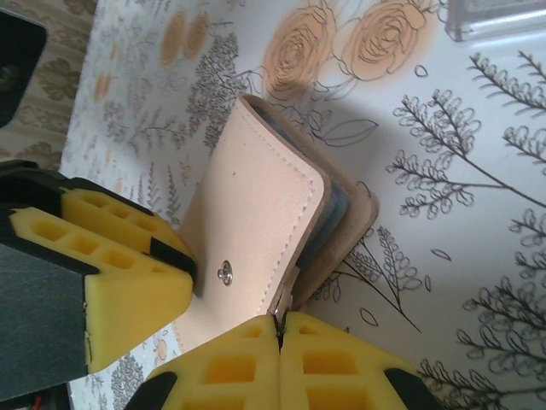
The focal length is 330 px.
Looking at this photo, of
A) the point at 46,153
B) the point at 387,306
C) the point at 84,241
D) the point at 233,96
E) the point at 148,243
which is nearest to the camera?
the point at 387,306

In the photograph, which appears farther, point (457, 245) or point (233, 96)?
point (233, 96)

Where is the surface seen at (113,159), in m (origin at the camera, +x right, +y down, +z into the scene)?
(-0.150, -0.042, 0.308)

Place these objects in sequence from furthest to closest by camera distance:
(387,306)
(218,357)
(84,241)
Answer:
(84,241), (387,306), (218,357)

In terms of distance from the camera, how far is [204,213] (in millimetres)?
138

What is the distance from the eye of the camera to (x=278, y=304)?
0.100 metres

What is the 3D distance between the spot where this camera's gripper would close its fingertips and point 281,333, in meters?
0.016

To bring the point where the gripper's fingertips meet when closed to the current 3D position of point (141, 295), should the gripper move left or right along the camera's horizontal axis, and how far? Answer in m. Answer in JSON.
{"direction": "left", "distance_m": 0.045}

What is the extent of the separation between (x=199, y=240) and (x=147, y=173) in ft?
0.397

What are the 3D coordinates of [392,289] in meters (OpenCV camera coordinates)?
(0.032, 0.023, 0.090)

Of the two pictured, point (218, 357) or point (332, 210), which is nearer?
point (218, 357)

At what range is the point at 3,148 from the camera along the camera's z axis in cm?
53.1

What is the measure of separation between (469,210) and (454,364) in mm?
36

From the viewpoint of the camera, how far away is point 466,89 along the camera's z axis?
83mm

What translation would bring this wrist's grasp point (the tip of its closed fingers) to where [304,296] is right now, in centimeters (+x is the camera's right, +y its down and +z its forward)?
(0.8, -0.6, 1.5)

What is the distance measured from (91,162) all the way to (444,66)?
1.251 feet

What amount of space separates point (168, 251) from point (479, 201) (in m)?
0.112

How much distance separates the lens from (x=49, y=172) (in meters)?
0.143

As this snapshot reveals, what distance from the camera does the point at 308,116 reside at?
124mm

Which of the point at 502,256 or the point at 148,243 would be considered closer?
the point at 502,256

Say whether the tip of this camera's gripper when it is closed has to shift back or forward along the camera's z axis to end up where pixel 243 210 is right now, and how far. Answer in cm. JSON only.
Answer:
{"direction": "forward", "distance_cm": 1.9}

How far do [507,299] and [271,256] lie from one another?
5.8cm

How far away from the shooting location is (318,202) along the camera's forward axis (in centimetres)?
8.5

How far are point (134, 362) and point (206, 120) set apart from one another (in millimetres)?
157

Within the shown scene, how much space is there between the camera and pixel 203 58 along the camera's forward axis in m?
0.197

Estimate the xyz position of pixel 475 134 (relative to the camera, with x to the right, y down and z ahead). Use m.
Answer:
(0.049, -0.017, 0.080)

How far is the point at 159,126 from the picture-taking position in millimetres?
233
